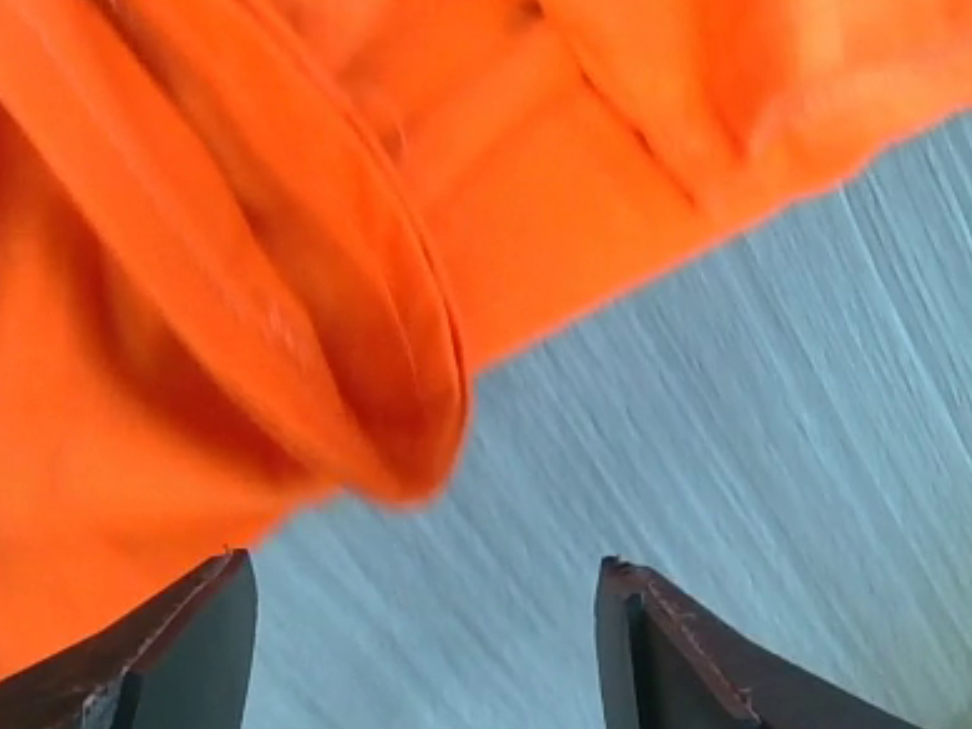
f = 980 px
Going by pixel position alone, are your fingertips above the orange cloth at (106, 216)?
no
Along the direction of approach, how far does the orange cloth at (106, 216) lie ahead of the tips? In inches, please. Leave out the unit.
1.7
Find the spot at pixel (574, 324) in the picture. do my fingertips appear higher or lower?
lower
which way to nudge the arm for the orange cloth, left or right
left
